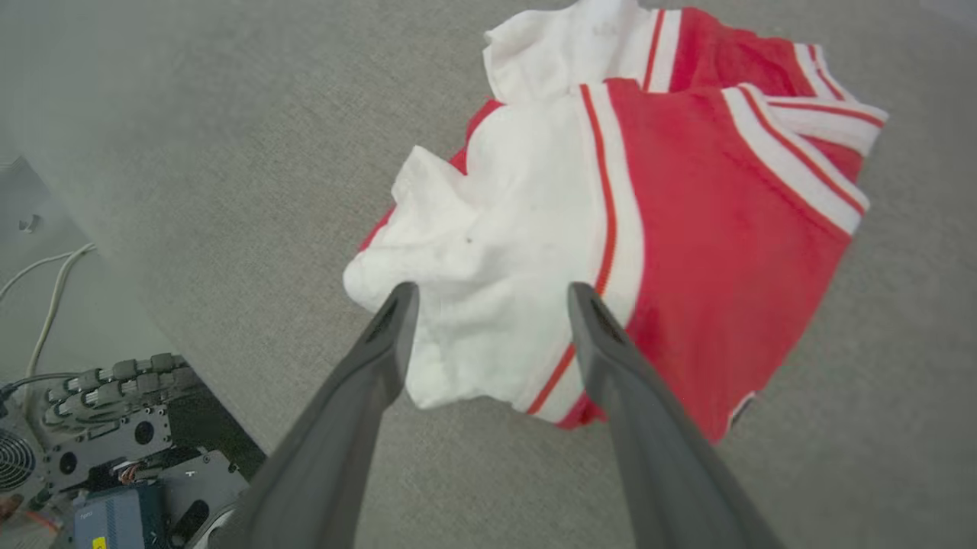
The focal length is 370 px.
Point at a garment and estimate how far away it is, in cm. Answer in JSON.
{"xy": [686, 229], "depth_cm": 13.5}
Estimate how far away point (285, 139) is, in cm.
22.5
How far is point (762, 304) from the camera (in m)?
0.139
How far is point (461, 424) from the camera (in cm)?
18.1
